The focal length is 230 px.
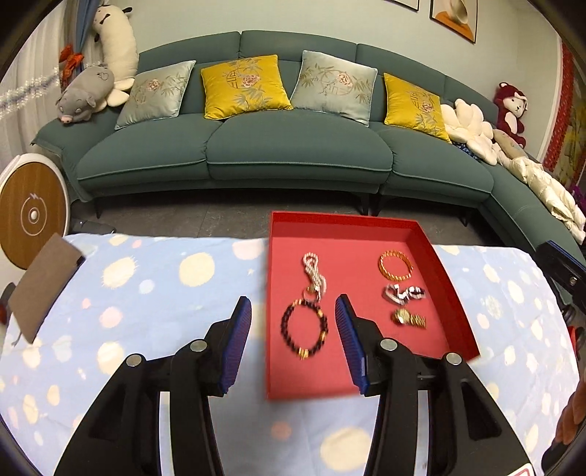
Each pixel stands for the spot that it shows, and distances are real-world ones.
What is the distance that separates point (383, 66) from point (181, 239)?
4.841 ft

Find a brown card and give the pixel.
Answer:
(44,286)

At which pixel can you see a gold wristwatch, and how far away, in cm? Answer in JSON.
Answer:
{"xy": [407, 318], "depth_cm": 25.2}

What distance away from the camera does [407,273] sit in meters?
0.316

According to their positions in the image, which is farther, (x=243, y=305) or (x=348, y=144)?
(x=348, y=144)

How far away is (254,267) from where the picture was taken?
30.4 cm

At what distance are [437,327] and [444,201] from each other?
907mm

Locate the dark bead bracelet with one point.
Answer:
(303,327)

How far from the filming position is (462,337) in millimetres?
207

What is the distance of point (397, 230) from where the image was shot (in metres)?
0.346

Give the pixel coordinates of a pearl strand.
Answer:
(314, 275)

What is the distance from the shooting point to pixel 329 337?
24.2 cm

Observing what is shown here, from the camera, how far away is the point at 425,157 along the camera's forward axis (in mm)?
793

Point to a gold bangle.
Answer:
(396,265)

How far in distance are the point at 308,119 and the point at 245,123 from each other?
0.264 meters

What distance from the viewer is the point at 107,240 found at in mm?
308

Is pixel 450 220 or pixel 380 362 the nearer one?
pixel 380 362

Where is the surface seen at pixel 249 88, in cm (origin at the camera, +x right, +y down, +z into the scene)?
(-21.2, -74.3, 86.7)

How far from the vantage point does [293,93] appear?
976mm

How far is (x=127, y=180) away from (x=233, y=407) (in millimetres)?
916

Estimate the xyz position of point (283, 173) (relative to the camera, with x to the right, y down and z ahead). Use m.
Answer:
(-0.039, -0.256, 0.774)

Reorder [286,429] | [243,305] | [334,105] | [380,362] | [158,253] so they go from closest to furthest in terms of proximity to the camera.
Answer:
[380,362] → [243,305] → [286,429] → [158,253] → [334,105]

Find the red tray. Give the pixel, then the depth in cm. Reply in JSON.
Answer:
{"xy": [366, 219], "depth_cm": 32.9}
